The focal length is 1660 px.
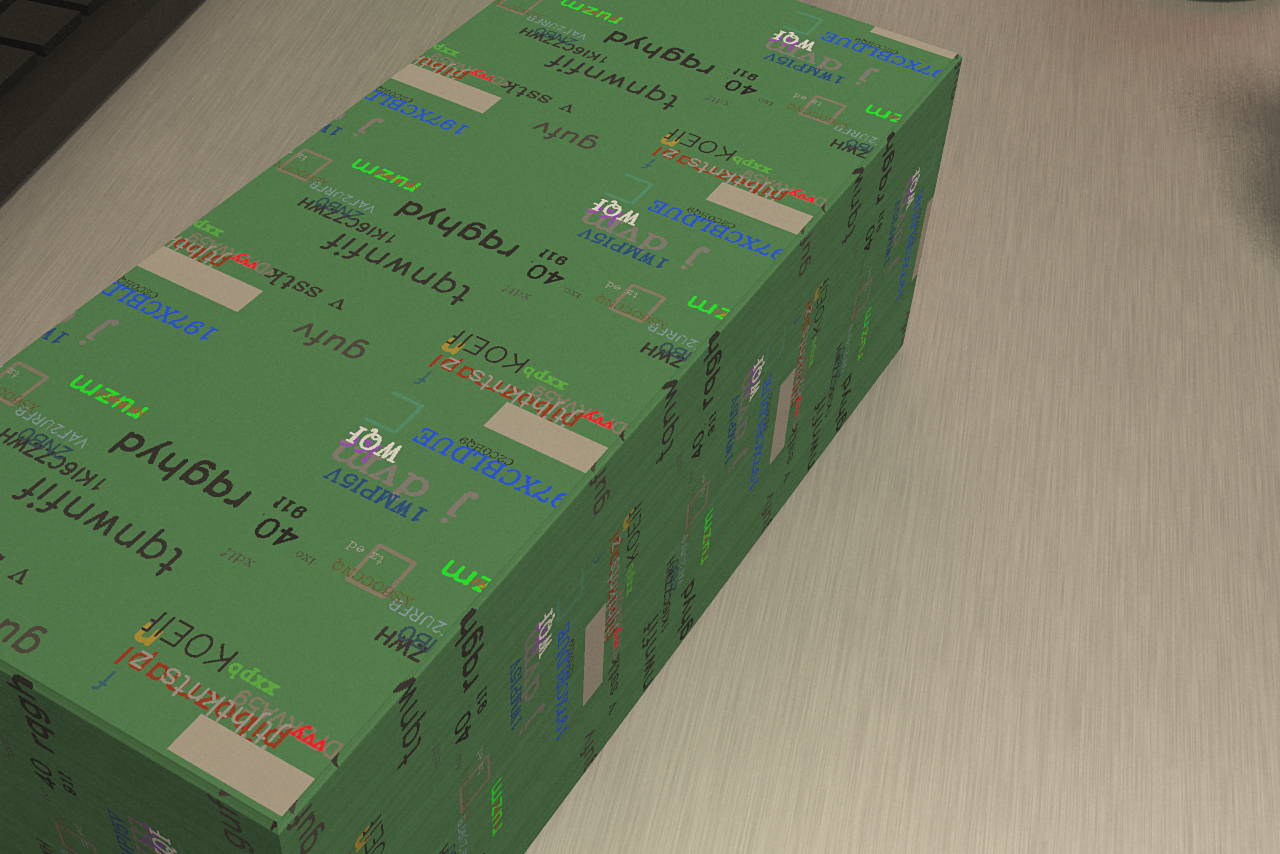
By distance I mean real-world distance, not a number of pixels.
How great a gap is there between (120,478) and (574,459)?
5.7 cm

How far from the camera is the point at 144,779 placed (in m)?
0.184

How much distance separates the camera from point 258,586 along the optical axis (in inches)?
7.74

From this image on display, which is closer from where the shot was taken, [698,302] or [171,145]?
[698,302]

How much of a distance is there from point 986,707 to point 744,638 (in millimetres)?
42

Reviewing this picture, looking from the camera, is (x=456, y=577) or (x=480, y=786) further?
(x=480, y=786)

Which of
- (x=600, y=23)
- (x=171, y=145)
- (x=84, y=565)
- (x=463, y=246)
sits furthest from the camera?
(x=171, y=145)

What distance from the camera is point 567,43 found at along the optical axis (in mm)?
287

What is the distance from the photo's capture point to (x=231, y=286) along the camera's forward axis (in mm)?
236

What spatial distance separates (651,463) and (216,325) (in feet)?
0.208

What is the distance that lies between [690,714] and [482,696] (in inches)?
2.70

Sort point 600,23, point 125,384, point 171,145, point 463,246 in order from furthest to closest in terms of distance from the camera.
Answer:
point 171,145 > point 600,23 > point 463,246 > point 125,384

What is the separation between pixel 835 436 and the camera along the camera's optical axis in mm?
319

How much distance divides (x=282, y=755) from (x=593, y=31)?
15.5 cm

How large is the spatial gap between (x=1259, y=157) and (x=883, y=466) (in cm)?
14.8

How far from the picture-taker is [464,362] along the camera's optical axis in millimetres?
227

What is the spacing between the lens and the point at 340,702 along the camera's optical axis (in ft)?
0.608

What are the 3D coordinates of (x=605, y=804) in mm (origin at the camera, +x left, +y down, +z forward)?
(5, 59, 257)

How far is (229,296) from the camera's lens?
0.769ft

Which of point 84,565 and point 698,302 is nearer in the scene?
point 84,565

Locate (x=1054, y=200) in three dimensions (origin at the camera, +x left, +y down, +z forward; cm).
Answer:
(-9.5, -5.2, 37.8)

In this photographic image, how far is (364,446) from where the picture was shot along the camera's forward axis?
21.4 centimetres

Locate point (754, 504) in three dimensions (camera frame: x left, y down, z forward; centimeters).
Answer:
(-2.0, 1.3, 28.6)
